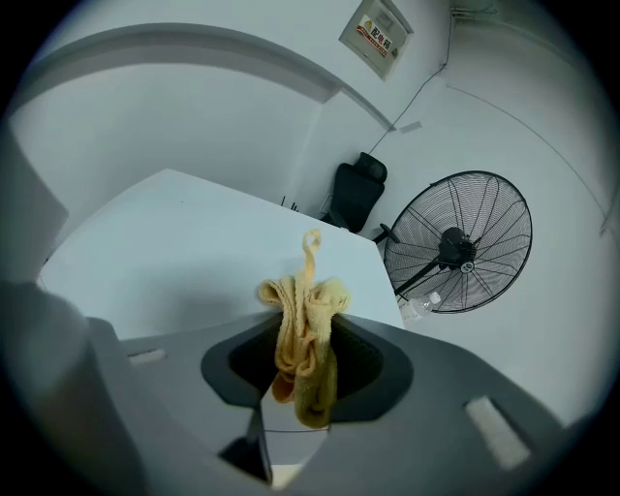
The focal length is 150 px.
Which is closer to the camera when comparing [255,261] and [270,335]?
[270,335]

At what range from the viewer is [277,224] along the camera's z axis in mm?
204

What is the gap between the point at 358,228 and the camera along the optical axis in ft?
4.448

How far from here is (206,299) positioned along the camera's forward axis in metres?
0.101

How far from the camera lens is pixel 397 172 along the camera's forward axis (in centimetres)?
108.2

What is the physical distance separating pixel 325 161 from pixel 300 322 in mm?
1128

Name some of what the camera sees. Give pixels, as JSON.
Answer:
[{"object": "rectangular wall sign", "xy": [377, 32]}]

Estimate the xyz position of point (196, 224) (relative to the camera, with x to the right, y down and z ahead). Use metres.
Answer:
(-0.136, -0.021, 0.145)

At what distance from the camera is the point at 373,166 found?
1051 millimetres

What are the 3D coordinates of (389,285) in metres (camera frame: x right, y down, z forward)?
(0.123, 0.069, 0.209)

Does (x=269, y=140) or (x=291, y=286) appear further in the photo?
(x=269, y=140)

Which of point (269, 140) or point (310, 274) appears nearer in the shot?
point (310, 274)

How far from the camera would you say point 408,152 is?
3.200 ft

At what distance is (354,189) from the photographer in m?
1.138

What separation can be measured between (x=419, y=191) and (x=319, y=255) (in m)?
1.215

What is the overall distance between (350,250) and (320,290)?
0.145m

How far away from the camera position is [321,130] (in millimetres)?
817

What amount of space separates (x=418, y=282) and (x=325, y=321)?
0.889m
